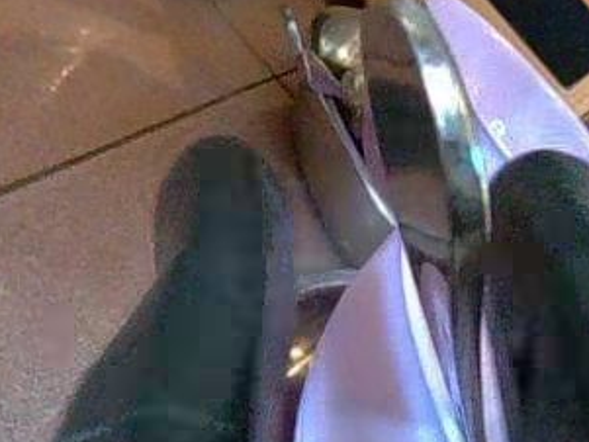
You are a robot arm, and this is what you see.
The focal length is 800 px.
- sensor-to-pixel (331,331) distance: 136 mm
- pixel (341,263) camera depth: 254 mm
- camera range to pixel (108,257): 186 mm
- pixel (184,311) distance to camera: 71 mm
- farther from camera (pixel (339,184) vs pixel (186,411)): pixel (339,184)
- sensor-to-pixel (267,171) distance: 98 mm
